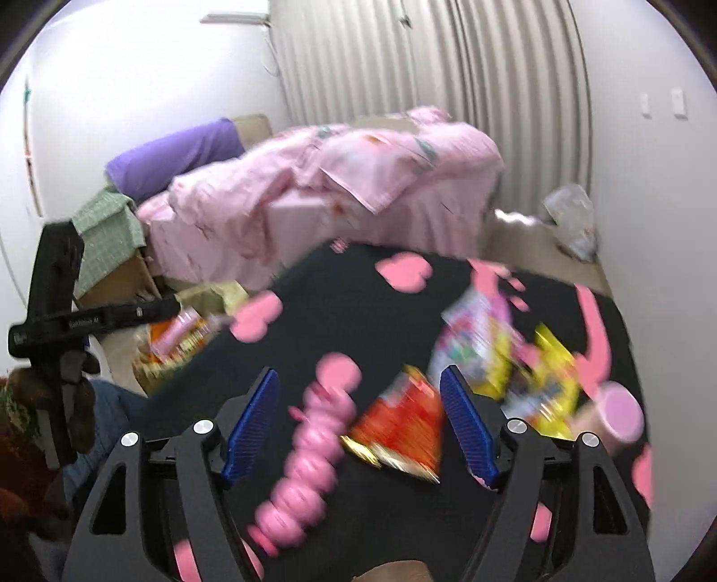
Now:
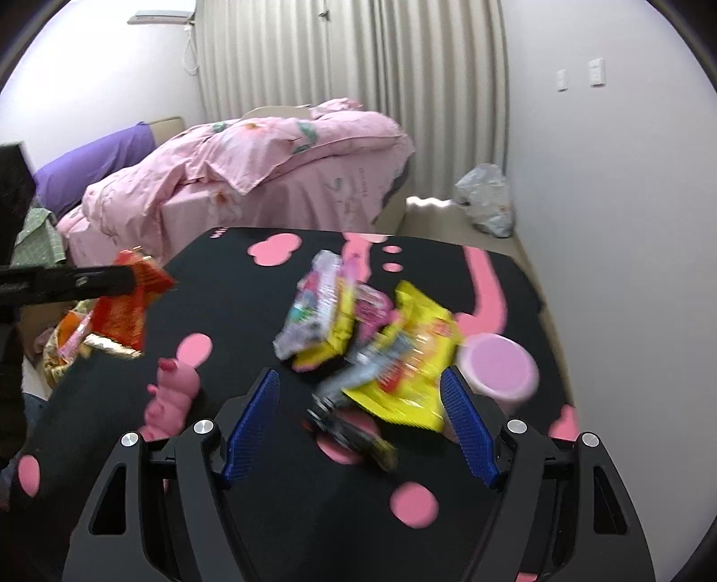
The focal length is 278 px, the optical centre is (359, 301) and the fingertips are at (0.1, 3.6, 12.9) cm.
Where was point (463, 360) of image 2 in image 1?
[597, 405]
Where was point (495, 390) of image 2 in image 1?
[618, 432]
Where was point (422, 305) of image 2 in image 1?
[555, 349]
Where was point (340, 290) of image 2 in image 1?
[494, 332]
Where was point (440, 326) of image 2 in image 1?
[569, 370]
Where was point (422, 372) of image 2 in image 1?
[557, 412]
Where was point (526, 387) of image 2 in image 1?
[635, 431]
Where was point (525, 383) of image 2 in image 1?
[635, 427]
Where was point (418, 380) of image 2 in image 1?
[553, 418]
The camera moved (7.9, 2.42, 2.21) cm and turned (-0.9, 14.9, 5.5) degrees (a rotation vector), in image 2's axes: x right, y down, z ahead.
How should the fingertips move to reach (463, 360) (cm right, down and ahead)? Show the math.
Same point in image 1: (597, 405)
Lens distortion: too large to triangulate
Depth by eye ≈ 15.0 cm
Right of the camera ≈ 6.0 cm
Down from the camera ≈ 3.4 cm
From the fingertips = (right, down, depth) - fingertips = (6.0, 3.4, 15.0) - (0.1, 3.6, 12.9) = (5.9, -0.2, 2.1) cm
Between the fingers? no
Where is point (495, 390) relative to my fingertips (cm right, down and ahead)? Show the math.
Same point in image 1: (618, 432)
Lens distortion: too large to triangulate
Depth by eye ≈ 13.3 cm
Right of the camera ≈ 7.4 cm
Down from the camera ≈ 4.9 cm
From the fingertips = (right, down, depth) - fingertips = (7.4, 4.9, 13.3) - (0.1, 3.6, 12.9) = (7.3, 1.3, 0.4) cm
Between the fingers? no
